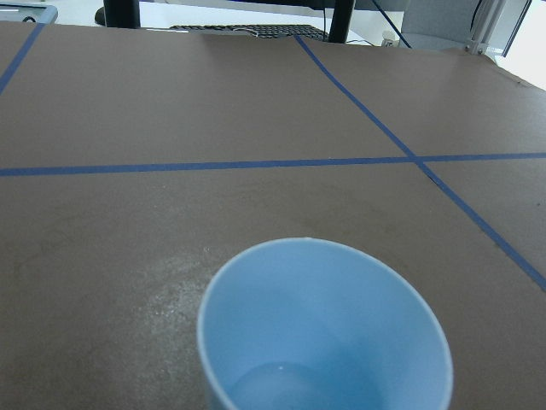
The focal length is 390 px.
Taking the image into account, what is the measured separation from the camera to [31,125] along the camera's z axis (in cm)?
35.2

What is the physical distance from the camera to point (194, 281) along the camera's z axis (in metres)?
0.237

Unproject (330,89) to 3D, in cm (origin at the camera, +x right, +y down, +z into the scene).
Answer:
(7.7, -15.4, 52.9)

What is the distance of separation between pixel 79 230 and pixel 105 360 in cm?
9.9

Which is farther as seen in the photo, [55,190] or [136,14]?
[136,14]

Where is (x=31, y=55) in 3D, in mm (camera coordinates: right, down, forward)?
(-295, -182, 480)

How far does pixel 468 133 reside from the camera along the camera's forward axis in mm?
477

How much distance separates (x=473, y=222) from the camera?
0.329 metres

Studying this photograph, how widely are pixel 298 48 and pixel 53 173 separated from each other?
1.571ft

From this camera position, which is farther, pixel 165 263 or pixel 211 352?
pixel 165 263

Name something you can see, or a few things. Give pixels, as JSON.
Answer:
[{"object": "little water", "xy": [275, 386]}]

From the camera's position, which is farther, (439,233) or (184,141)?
(184,141)

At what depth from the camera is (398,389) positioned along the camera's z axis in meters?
0.132

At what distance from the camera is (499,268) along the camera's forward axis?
28.7 centimetres

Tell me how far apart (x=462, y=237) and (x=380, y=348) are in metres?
0.201

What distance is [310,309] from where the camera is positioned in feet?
0.532

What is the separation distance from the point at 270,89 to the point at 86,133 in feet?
0.766

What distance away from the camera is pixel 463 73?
67.8 centimetres
